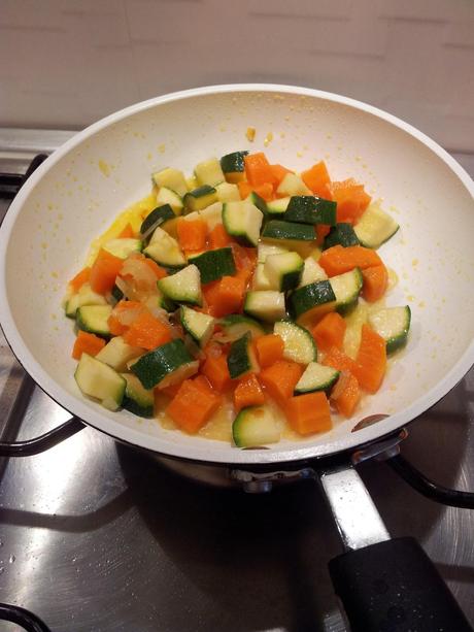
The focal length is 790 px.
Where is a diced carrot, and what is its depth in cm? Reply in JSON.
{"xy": [371, 360], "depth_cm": 41.6}
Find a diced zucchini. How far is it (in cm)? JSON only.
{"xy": [161, 363], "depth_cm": 39.1}
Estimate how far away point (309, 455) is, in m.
0.34
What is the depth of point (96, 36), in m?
0.51
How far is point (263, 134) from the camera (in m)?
0.51
